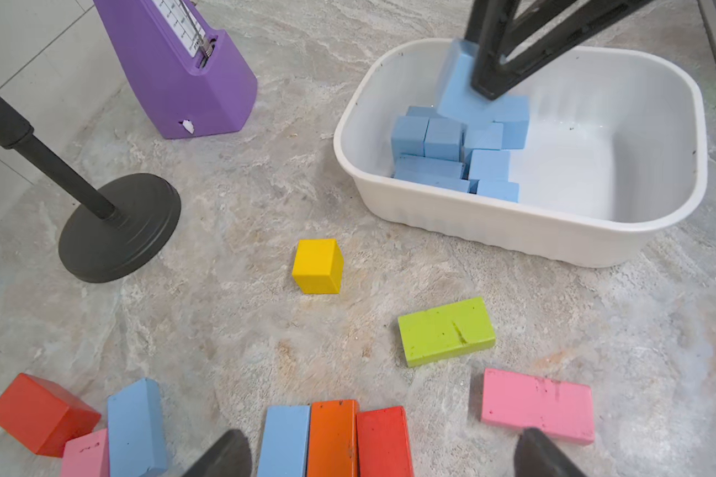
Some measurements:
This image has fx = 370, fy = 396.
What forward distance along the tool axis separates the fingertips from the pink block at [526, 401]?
8.5 centimetres
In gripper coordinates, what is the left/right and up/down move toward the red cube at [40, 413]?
left: 22.6 centimetres, down: 12.2 centimetres
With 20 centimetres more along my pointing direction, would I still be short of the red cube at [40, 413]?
nope
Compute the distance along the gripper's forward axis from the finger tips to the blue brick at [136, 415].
10.5 centimetres
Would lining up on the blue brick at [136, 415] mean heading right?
nope
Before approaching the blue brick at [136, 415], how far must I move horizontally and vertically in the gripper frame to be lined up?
left: 16.4 centimetres, down: 12.5 centimetres
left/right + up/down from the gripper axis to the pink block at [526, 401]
right: 8.1 centimetres, down: 9.0 centimetres
